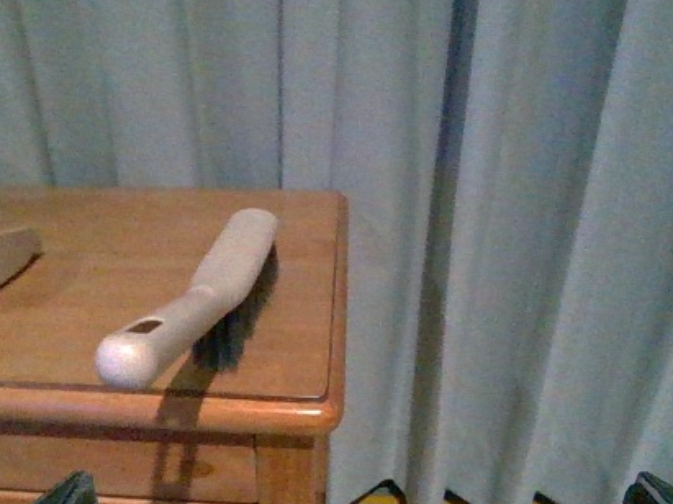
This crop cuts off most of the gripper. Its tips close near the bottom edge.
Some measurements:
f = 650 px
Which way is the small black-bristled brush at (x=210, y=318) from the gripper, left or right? Left, as far as I can tell.
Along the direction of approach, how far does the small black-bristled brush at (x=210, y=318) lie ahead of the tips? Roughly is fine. Still 23 centimetres.
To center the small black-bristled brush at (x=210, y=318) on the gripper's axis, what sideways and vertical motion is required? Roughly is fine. It's 6 centimetres left and 9 centimetres down.
